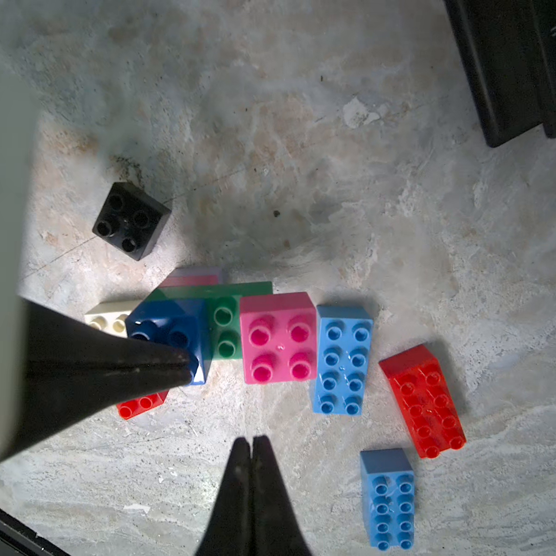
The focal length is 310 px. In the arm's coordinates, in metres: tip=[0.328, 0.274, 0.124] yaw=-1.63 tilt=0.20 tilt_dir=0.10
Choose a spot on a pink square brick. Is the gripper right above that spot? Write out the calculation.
Pink square brick: pixel (278, 319)
Spot straight below the gripper: (249, 382)
Error right in the image ~ 0.012 m
Error up in the image ~ 0.025 m
Image right, in the arm's axes = (cos(yaw), sin(yaw)) = (cos(-1.63), sin(-1.63)) = (-0.059, -0.998)
Image up, in the arm's axes = (-sin(yaw), cos(yaw)) = (0.998, -0.059)
Move = error right * image right + error up * image up = 0.012 * (-0.059, -0.998) + 0.025 * (0.998, -0.059) = (0.024, -0.013) m
Goal = tip + move = (0.328, 0.274) + (0.024, -0.013) = (0.352, 0.261) m
Length of the move = sqrt(0.024**2 + (-0.013)**2) = 0.027 m
Lined up (within 0.02 m)? 0.027 >= 0.02, so no
